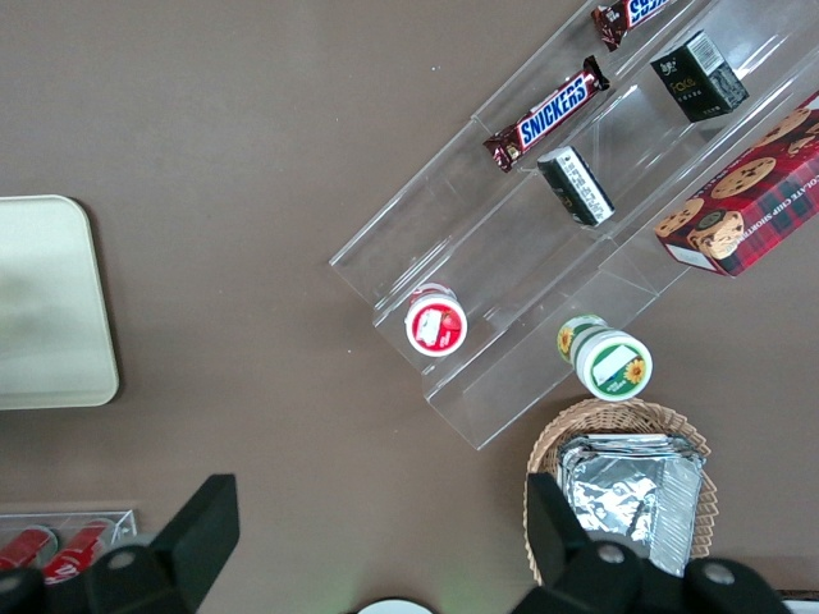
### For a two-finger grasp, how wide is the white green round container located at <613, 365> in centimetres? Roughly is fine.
Approx. 5 cm

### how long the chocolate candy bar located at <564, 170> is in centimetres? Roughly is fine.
Approx. 7 cm

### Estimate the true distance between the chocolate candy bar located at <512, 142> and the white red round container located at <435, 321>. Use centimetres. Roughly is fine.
Approx. 20 cm

